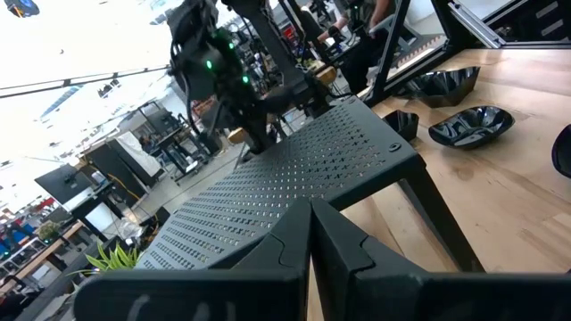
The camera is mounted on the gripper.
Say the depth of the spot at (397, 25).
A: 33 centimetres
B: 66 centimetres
B
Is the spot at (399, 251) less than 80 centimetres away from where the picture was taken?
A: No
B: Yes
B
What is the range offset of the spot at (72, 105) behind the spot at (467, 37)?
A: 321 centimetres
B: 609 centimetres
A
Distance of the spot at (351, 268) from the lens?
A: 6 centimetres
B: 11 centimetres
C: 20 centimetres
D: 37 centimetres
A
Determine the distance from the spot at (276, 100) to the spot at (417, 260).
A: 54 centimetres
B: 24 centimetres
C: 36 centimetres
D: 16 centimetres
C
